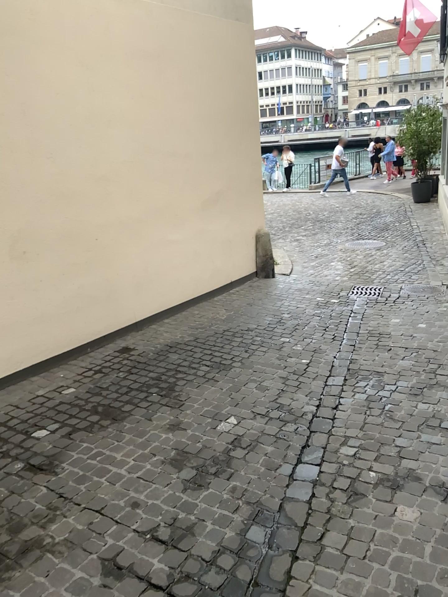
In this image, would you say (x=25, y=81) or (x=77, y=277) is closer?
(x=25, y=81)

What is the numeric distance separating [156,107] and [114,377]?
2.70 m

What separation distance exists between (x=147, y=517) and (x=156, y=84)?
13.3ft

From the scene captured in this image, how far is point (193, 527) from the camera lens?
2.27 metres

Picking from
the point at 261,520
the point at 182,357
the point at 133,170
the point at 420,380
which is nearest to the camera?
the point at 261,520

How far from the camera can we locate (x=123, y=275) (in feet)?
16.0

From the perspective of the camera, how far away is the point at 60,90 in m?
4.03

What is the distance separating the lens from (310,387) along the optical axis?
3.68m

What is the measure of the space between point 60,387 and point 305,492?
2116mm

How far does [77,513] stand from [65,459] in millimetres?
494

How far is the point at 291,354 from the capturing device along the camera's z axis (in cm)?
430

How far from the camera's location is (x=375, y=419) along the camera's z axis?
3.13 metres

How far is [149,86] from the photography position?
15.9 ft

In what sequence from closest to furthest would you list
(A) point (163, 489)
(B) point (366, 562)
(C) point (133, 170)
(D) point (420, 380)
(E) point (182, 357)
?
(B) point (366, 562) < (A) point (163, 489) < (D) point (420, 380) < (E) point (182, 357) < (C) point (133, 170)

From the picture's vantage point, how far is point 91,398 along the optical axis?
3.58 m

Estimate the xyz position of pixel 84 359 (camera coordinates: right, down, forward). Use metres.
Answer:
(-1.20, 0.58, 4.34)

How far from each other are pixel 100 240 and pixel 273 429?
2.45 m

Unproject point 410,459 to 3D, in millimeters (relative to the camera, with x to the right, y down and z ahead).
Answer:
(1010, 902, 2693)

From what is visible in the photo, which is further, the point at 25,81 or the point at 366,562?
the point at 25,81

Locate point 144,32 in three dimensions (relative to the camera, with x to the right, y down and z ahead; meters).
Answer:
(-0.74, -2.46, 4.75)

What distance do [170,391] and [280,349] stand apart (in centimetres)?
117

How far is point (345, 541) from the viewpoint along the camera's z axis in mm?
2141

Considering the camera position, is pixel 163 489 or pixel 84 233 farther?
pixel 84 233
